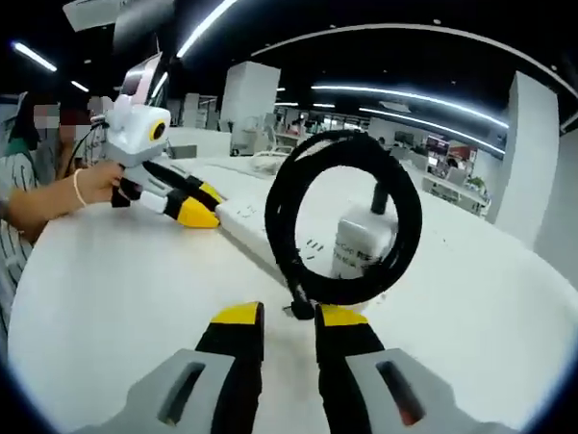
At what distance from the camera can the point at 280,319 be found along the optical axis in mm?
141

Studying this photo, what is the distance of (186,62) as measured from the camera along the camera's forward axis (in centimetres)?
358.8

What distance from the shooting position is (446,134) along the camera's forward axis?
360.3 centimetres

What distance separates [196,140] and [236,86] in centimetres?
307.0

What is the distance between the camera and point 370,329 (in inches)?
3.04

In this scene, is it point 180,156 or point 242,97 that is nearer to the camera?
point 180,156

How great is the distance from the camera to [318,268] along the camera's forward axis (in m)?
0.165

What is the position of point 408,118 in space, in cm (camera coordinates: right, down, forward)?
(300.4, -248.0, 404.7)

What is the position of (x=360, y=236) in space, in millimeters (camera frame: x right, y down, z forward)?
(44, 12, 119)

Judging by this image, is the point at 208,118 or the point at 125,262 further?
the point at 208,118

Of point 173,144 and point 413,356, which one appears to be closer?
point 413,356

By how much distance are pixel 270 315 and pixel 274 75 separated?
5.237 m

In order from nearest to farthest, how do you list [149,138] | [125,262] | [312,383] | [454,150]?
1. [312,383]
2. [125,262]
3. [149,138]
4. [454,150]

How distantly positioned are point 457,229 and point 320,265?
19.27 inches

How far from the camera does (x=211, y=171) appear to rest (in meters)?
0.504

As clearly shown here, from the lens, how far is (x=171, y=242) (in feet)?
0.662

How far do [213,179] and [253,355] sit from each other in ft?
1.413

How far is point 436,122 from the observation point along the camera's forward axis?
367.0cm

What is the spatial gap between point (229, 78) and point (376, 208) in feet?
17.728

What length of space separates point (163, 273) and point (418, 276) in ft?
0.935

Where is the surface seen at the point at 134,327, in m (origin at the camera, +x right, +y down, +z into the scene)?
(-0.112, 0.080, 0.098)

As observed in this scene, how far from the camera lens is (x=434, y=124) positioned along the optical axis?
12.197ft

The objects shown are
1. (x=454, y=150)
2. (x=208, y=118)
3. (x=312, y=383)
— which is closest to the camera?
(x=312, y=383)
